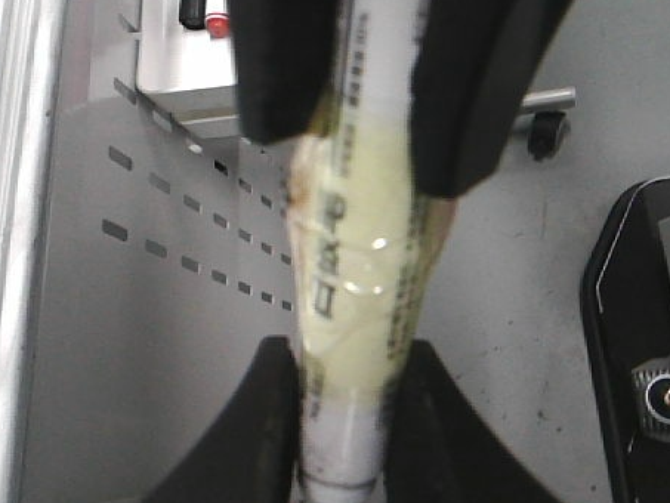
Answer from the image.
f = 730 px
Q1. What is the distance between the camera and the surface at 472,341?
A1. 1.081 m

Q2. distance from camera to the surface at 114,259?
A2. 0.374 m

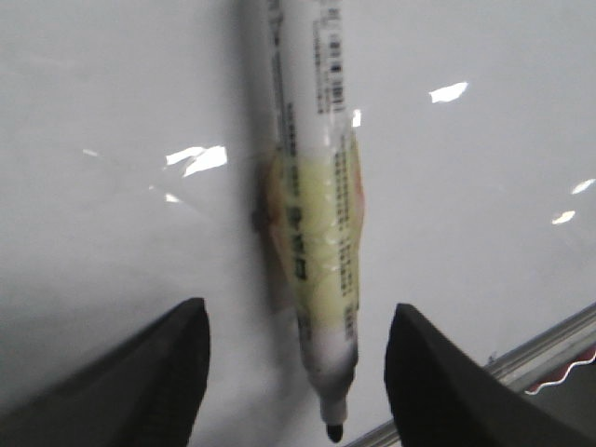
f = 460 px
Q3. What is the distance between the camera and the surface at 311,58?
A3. 0.090 m

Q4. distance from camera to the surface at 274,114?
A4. 0.121 m

